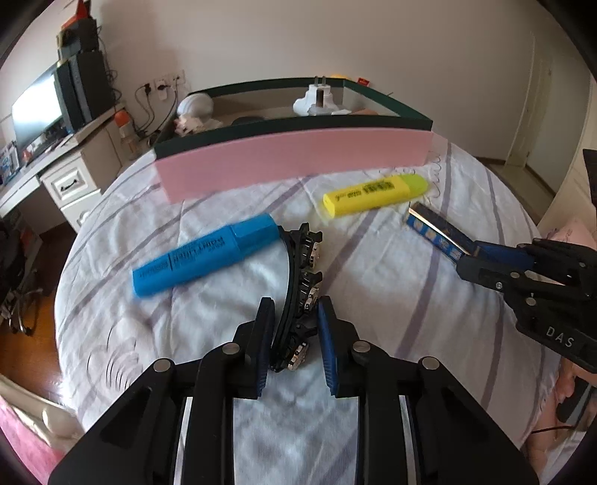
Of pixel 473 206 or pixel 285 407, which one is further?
pixel 473 206

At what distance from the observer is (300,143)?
0.183 metres

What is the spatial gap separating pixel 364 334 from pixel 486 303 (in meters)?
0.098

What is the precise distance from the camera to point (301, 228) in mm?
147

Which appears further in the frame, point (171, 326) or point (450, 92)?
point (450, 92)

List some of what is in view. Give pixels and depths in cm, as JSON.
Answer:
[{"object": "hair clip", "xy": [300, 283], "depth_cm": 12.2}]

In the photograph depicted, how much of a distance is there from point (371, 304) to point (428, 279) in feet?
0.153

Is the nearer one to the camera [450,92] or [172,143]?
[172,143]

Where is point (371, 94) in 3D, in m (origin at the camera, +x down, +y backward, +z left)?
(-0.230, -0.281, -0.120)

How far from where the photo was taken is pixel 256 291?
129 mm

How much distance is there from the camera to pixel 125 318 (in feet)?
0.366

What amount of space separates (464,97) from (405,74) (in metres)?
0.731

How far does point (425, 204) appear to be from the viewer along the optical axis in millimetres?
182

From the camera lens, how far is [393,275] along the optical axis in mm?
136

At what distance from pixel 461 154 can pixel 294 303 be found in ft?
1.122

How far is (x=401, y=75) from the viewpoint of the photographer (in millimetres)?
1096

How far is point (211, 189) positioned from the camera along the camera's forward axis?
19.1cm

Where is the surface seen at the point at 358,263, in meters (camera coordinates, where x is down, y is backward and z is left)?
(0.012, -0.142, -0.042)
